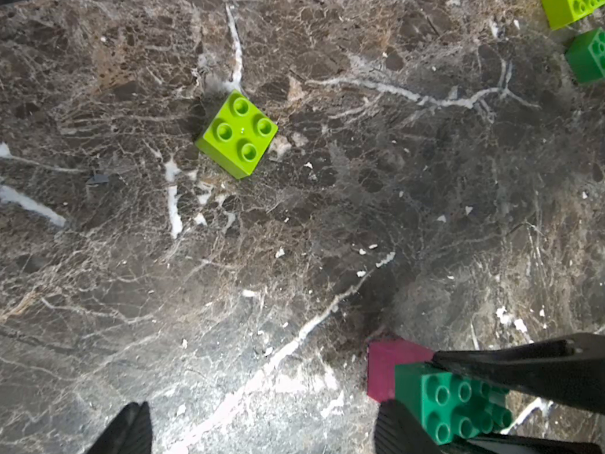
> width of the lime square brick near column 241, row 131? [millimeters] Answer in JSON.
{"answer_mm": 31}
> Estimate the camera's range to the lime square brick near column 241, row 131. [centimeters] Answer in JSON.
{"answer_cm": 20.6}
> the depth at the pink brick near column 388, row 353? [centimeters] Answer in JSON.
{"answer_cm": 23.8}
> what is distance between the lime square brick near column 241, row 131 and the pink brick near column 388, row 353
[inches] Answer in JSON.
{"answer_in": 6.1}
